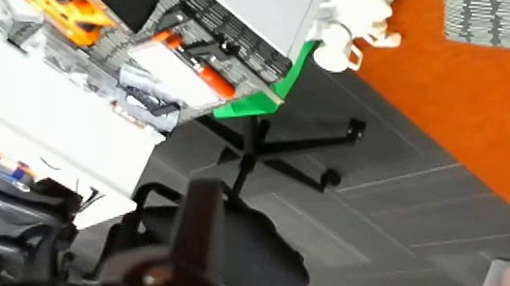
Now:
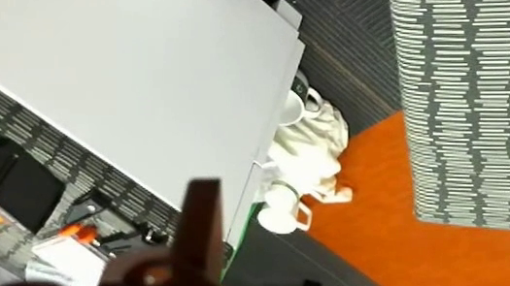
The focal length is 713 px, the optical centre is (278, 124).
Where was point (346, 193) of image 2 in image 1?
[395, 38]
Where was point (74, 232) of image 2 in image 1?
[163, 38]
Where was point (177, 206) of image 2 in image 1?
[248, 23]
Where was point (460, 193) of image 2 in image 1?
[481, 15]
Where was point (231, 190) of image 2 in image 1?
[294, 14]
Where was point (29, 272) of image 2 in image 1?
[123, 73]
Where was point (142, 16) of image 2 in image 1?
out of view
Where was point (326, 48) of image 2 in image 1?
out of view
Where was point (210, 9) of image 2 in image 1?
out of view
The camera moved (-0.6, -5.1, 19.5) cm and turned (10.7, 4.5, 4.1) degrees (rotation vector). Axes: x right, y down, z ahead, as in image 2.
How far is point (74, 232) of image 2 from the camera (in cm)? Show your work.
In image 1: (163, 38)
Lens distortion: small
Without the rotation = (163, 38) rotated by (-10.7, -4.5, -4.1) degrees = (104, 182)
Shift in y = 182 - 232 = -50 px
Pixels from centre = 182 - 124 = 58 px
Depth = (focal length * move down - pixels from centre * move ahead) / shift = (713 * (-5.1) - 58 * 19.5) / (-50) = (-3636.3 - 1131) / (-50) = -4767.3 / (-50) = 95.3 cm
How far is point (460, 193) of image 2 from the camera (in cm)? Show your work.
In image 1: (481, 15)
Lens distortion: small
Without the rotation = (481, 15) rotated by (-10.7, -4.5, -4.1) degrees = (416, 138)
Shift in y = 138 - 193 = -55 px
Pixels from centre = 138 - 124 = 14 px
Depth = (focal length * move down - pixels from centre * move ahead) / shift = (713 * (-5.1) - 14 * 19.5) / (-55) = (-3636.3 - 273) / (-55) = -3909.3 / (-55) = 71.1 cm
